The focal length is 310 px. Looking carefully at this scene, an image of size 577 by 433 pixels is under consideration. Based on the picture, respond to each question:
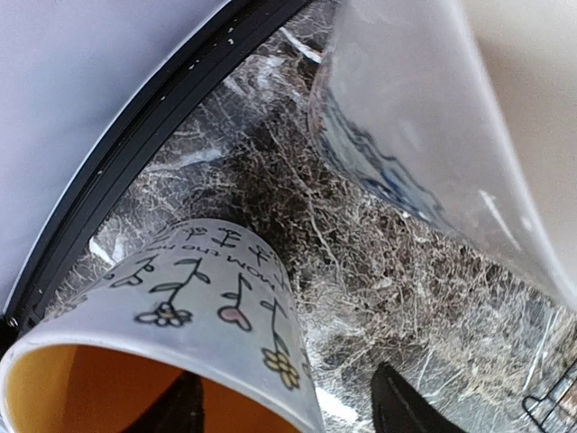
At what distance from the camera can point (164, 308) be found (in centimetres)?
5.5

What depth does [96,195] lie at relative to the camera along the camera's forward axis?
0.505 feet

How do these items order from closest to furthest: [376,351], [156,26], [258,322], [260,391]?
[260,391], [258,322], [156,26], [376,351]

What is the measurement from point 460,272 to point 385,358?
0.074 m

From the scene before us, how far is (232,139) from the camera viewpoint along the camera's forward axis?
6.04 inches

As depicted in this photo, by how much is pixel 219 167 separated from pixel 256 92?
0.142ft

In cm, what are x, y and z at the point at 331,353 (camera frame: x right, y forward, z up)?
(3.1, 17.9, -8.4)

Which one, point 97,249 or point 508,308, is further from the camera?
point 508,308

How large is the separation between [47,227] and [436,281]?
248 mm

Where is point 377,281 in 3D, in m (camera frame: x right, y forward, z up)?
(0.056, 0.172, -0.038)

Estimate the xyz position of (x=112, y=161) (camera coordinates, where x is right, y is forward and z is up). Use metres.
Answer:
(-0.093, 0.152, 0.030)

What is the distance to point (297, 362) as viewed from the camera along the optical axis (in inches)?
2.67

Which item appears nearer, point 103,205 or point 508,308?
point 103,205

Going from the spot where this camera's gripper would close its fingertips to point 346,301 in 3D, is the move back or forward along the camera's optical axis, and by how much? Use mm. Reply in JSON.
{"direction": "forward", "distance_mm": 80}

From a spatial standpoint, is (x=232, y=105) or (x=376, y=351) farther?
(x=376, y=351)

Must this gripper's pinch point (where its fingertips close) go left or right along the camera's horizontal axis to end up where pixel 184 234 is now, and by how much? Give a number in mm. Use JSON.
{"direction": "left", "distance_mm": 42}

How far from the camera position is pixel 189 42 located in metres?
0.145

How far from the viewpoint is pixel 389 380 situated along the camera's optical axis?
78 millimetres

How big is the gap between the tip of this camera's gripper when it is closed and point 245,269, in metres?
0.040

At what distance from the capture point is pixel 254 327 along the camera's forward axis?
0.065 metres

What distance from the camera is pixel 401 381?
77 mm

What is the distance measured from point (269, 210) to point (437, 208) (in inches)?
4.72

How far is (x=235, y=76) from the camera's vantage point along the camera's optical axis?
148 millimetres

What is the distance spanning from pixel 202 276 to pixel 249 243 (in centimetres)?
6.1

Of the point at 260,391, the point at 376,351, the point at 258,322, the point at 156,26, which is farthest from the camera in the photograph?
the point at 376,351

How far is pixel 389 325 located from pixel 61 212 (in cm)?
21.5

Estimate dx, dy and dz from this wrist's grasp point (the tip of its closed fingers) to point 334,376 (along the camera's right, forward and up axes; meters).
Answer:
(0.032, 0.090, -0.050)
